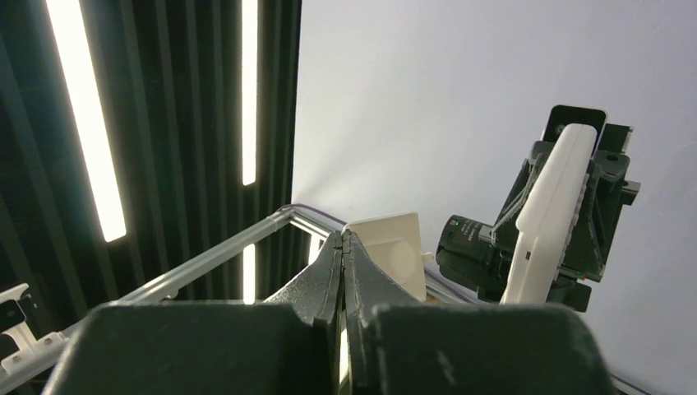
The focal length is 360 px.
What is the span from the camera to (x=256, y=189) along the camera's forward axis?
2.631m

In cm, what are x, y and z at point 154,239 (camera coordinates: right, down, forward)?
(-111.1, 24.3, 204.5)

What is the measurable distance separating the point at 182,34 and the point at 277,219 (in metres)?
1.374

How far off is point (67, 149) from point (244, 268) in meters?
1.730

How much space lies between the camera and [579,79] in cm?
53.9

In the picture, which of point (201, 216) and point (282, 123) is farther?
point (282, 123)

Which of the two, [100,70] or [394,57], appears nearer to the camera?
[394,57]

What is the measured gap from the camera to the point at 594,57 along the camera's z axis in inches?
20.47

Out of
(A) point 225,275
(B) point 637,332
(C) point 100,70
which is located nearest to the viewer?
(B) point 637,332

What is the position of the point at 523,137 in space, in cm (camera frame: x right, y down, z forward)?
(30.7, -10.5, 61.2)

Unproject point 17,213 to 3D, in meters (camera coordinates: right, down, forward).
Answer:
(-1.408, 0.067, 1.506)

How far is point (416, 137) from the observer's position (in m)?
0.723

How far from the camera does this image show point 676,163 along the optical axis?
0.512 meters

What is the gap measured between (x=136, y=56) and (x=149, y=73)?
0.099m

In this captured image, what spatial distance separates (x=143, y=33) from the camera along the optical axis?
1.648m

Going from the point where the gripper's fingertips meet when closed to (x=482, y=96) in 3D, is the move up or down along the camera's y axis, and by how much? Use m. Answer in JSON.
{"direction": "up", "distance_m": 0.196}

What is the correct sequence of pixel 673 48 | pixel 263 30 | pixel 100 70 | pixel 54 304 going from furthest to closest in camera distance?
pixel 263 30, pixel 54 304, pixel 100 70, pixel 673 48

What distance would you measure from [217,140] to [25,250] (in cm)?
104.9

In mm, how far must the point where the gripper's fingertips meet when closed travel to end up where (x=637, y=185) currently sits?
241

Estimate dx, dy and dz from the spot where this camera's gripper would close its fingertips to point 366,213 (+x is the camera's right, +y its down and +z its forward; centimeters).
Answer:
(5.1, 2.1, 71.7)

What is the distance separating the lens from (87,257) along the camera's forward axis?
5.872ft

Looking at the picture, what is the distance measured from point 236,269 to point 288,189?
80.9cm

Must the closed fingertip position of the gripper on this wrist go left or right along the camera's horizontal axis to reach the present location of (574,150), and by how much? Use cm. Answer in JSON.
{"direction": "right", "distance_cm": 11.0}

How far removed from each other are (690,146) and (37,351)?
3.416 ft

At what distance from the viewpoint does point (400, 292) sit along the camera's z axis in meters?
0.082

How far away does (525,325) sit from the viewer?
0.107 ft
